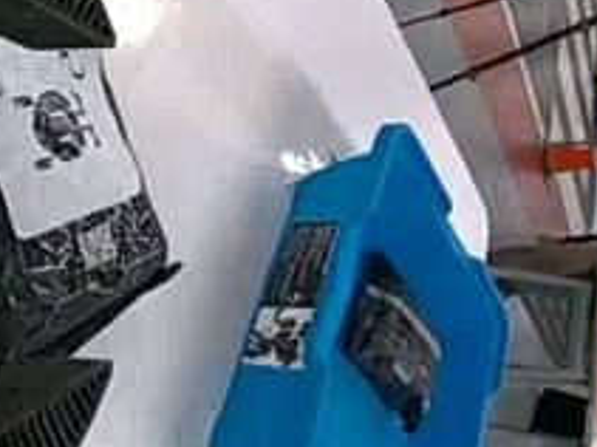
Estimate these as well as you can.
Between pixel (213, 420) and pixel (459, 41), the greater distance from the camera belongs to pixel (459, 41).
In this photo, of pixel (332, 306) and pixel (106, 318), the one closer to the camera is pixel (106, 318).
Relative to the camera, pixel (24, 94) sits at a depth of 0.206 m.
Of pixel (128, 292) and pixel (275, 89), the camera is farther from pixel (275, 89).
